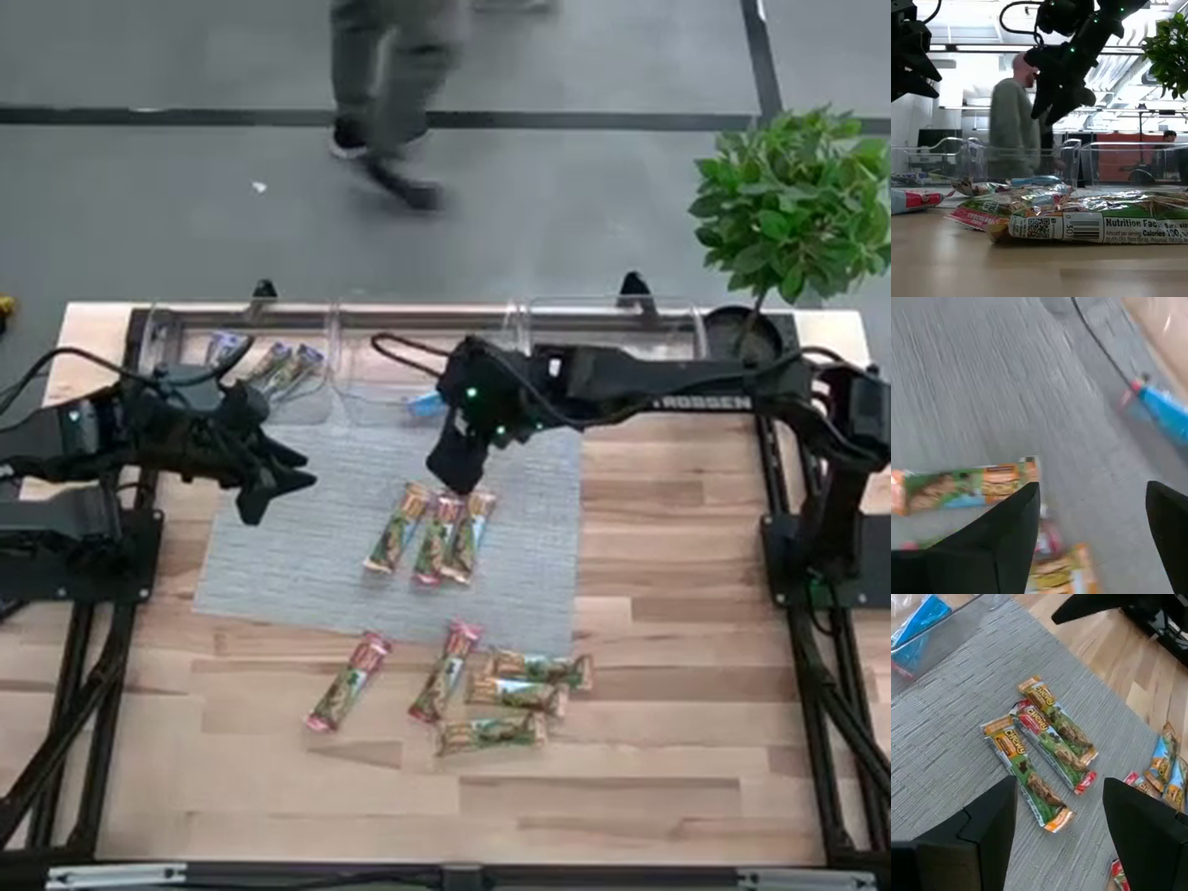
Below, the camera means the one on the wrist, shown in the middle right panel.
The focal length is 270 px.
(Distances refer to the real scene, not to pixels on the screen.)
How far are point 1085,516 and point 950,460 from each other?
0.446ft

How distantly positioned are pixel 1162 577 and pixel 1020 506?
182mm

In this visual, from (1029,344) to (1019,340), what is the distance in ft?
0.042

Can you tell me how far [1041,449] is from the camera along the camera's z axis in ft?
0.813

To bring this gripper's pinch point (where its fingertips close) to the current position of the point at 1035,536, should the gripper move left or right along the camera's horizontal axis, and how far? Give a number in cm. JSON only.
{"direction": "left", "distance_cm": 2.4}

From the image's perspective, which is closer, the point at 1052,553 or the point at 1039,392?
the point at 1052,553

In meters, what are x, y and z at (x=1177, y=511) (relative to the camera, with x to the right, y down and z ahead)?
(0.040, 0.019, 0.074)

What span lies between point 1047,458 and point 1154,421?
0.103 metres

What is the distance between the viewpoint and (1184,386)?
0.235 m

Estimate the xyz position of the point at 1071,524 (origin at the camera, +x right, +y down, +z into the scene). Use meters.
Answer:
(0.028, 0.067, 0.227)

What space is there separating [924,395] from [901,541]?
142 millimetres

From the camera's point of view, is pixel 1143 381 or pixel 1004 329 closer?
pixel 1143 381

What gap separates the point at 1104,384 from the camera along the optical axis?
251mm

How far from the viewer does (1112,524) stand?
0.722 feet

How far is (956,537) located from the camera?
0.066 metres

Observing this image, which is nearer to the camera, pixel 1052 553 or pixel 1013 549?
pixel 1013 549

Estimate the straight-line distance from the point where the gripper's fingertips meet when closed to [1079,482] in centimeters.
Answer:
12.8

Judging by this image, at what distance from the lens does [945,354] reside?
0.294m

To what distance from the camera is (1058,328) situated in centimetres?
27.5

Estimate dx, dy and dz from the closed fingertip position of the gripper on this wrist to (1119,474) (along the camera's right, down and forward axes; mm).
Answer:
(48, 7, 121)

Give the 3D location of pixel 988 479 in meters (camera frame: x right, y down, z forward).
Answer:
(-0.043, 0.029, 0.234)

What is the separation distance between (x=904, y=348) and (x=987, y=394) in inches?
4.48

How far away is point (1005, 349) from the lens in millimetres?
281

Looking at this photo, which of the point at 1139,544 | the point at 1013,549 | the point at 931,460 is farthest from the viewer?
the point at 931,460

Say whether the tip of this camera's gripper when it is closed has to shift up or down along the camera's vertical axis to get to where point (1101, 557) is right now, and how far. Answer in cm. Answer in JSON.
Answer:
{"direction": "down", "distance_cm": 7.3}

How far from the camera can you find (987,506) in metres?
0.244

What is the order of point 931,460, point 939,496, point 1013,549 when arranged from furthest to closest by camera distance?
point 931,460, point 939,496, point 1013,549
